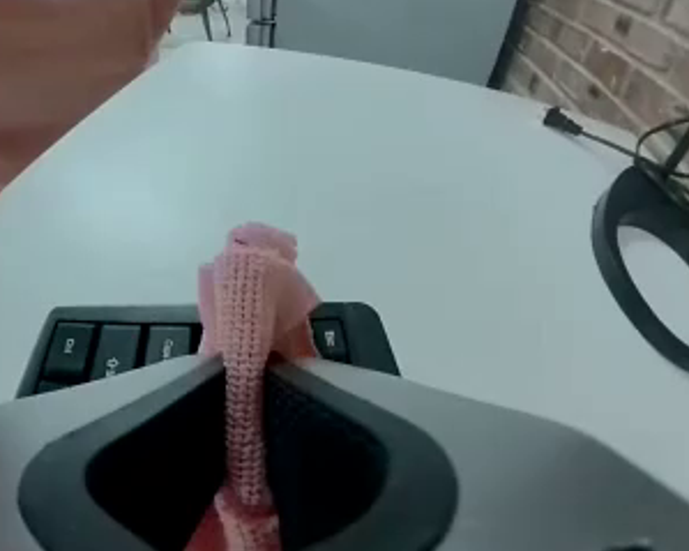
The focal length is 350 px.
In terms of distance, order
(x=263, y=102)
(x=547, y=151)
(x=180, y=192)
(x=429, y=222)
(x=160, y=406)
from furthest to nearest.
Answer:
1. (x=547, y=151)
2. (x=263, y=102)
3. (x=429, y=222)
4. (x=180, y=192)
5. (x=160, y=406)

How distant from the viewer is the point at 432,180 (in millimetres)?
239

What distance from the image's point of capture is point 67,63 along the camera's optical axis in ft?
0.979

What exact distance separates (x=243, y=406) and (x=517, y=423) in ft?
0.238

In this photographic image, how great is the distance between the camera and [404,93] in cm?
32.1

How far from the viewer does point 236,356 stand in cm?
10.2

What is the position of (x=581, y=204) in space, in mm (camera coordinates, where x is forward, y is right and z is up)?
(263, 192, 46)

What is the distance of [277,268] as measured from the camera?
105 mm

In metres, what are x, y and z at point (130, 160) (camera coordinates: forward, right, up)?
(0.194, -0.142, 0.072)

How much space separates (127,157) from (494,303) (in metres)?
0.241

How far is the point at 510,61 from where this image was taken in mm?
701

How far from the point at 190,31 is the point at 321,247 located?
2.705 m

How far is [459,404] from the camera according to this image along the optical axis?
0.289 ft

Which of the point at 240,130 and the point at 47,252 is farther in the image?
the point at 240,130

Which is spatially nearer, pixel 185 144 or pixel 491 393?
pixel 491 393

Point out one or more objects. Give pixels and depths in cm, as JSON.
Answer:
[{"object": "cloth", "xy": [252, 342], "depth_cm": 10.3}]

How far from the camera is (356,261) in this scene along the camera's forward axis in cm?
18.5

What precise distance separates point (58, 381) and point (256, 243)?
0.090 meters
